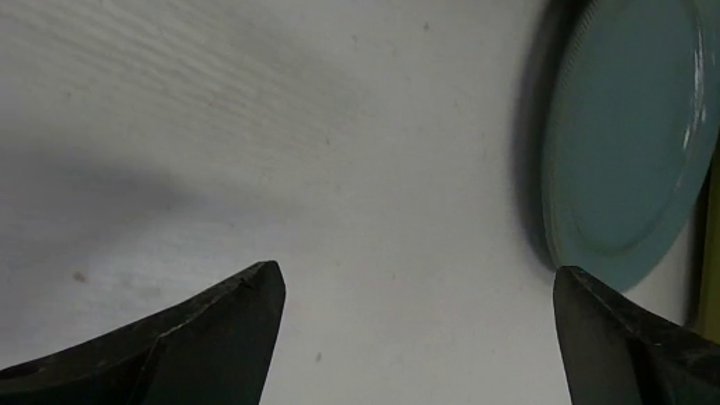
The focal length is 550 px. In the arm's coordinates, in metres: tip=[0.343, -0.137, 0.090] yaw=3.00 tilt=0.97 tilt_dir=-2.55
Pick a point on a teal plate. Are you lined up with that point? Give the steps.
Teal plate: pixel (642, 78)
Going straight down, the gripper lands at: (286, 226)
Error right in the picture: about 0.234 m
Error up in the picture: about 0.042 m
Picture right, in the arm's axes = (cos(yaw), sin(yaw)) = (cos(3.00), sin(3.00)) = (-0.990, 0.141)
Picture up, in the arm's axes = (-sin(yaw), cos(yaw)) = (-0.141, -0.990)
Move = error right * picture right + error up * picture up = 0.234 * (-0.990, 0.141) + 0.042 * (-0.141, -0.990) = (-0.238, -0.009) m
New position = tip + move = (0.343, -0.137) + (-0.238, -0.009) = (0.105, -0.146) m
Distance to move = sqrt((-0.238)^2 + (-0.009)^2) = 0.238 m
Lined up (within 0.02 m)? 0.238 >= 0.02, so no
